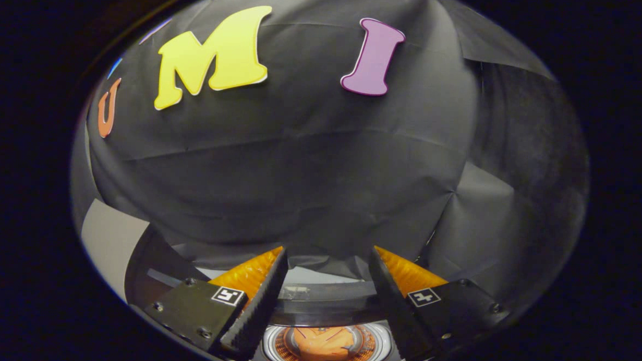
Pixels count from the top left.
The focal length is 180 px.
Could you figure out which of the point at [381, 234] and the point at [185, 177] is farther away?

point at [381, 234]

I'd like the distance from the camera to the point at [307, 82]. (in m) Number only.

0.342

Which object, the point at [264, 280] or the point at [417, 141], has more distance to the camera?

point at [417, 141]

